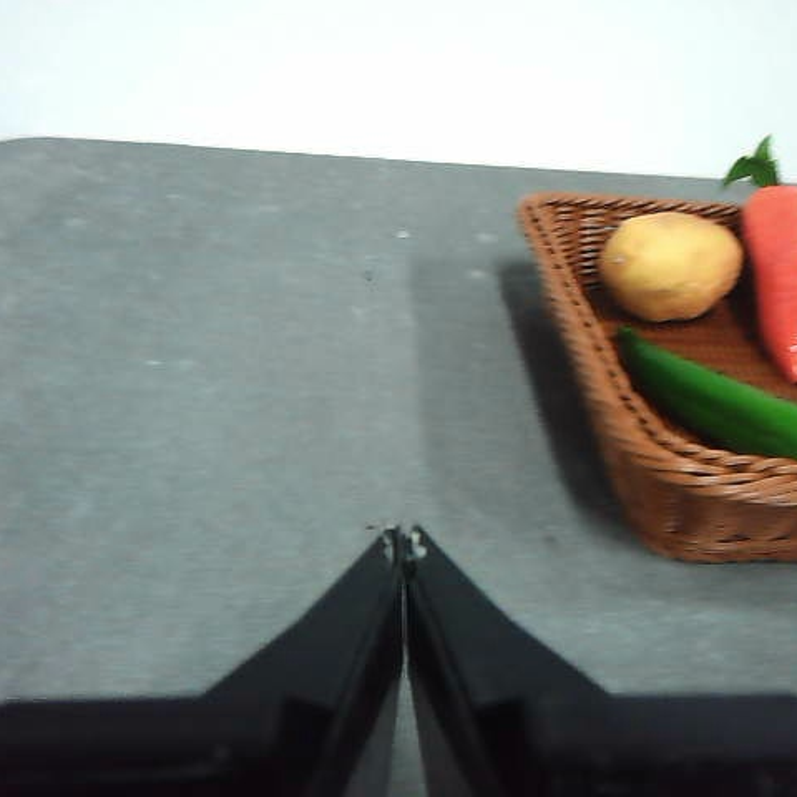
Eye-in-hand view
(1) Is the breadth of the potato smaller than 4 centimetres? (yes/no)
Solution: no
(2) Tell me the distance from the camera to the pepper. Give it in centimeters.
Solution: 32.5 centimetres.
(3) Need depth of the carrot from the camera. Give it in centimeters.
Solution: About 42.8 centimetres.
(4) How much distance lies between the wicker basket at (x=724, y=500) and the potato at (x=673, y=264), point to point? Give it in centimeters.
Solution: Around 19.9 centimetres.
